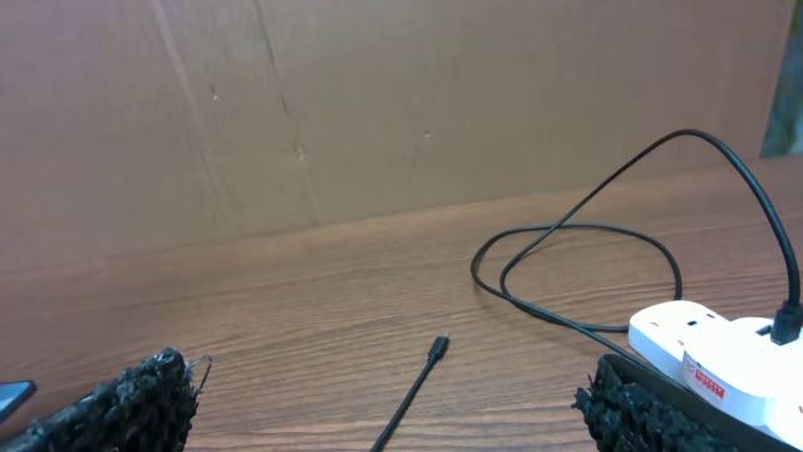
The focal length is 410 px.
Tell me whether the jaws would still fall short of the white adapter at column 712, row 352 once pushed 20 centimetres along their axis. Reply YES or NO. NO
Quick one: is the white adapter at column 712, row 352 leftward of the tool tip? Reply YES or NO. NO
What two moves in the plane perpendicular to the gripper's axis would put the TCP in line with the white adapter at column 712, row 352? right 19.1 centimetres; down 10.2 centimetres
